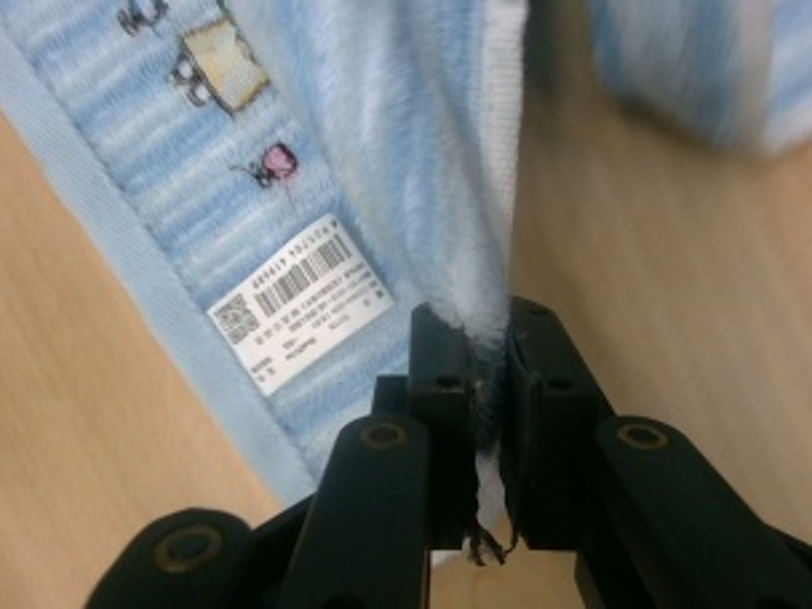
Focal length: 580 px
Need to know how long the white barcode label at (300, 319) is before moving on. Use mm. Best guess, 41mm.
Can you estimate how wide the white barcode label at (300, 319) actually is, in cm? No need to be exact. About 3cm.
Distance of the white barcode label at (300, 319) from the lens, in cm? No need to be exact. It's about 15cm away.
